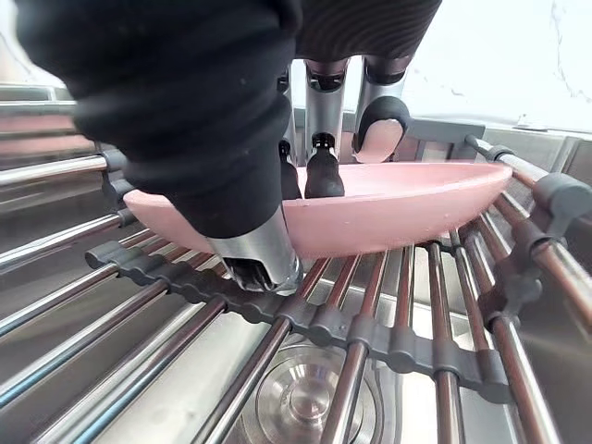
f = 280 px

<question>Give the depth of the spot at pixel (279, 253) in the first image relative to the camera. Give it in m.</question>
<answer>0.080 m</answer>
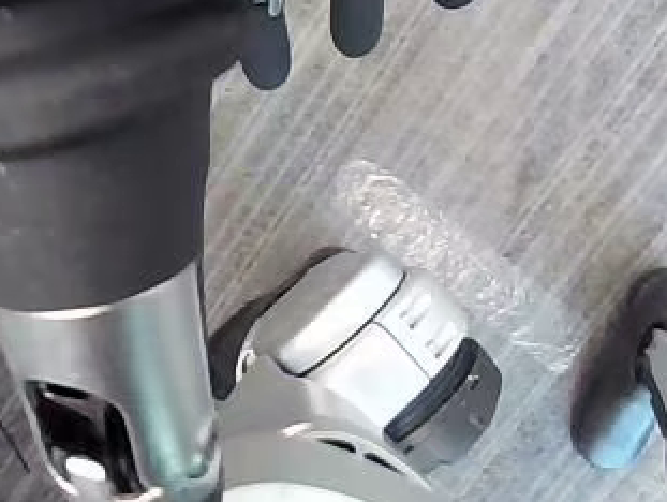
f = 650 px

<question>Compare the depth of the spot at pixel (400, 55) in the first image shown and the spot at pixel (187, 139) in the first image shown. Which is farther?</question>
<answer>The spot at pixel (400, 55) in the first image shown</answer>
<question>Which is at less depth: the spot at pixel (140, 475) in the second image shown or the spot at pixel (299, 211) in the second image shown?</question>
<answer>The spot at pixel (140, 475) in the second image shown</answer>
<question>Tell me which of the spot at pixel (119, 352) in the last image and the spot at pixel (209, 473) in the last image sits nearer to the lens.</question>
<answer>The spot at pixel (119, 352) in the last image</answer>
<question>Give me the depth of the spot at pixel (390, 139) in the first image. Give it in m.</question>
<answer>0.137 m</answer>
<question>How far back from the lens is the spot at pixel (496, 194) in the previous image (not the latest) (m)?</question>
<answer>0.089 m</answer>
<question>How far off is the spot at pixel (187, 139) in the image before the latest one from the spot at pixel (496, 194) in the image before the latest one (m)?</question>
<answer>0.092 m</answer>
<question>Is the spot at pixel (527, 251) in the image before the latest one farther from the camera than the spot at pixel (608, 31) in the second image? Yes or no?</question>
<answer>No</answer>
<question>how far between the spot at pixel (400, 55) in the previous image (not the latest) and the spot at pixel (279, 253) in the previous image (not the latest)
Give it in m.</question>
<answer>0.073 m</answer>
